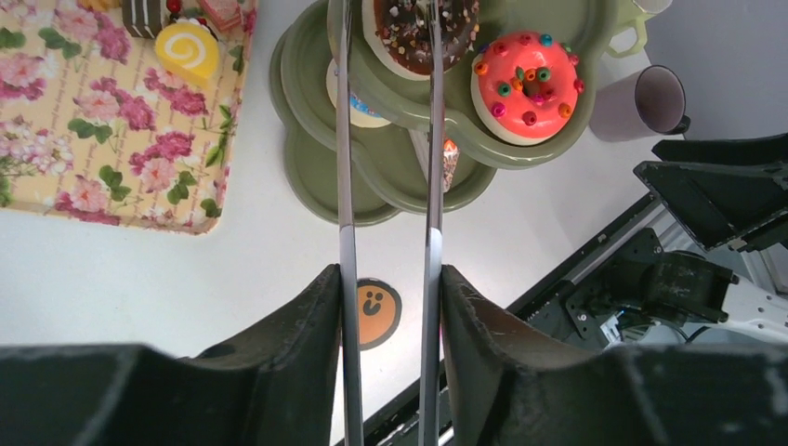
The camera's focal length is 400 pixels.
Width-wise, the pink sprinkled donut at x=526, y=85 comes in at 66mm.
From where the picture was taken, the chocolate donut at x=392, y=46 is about 212mm away.
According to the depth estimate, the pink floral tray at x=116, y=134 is 398mm from the camera.
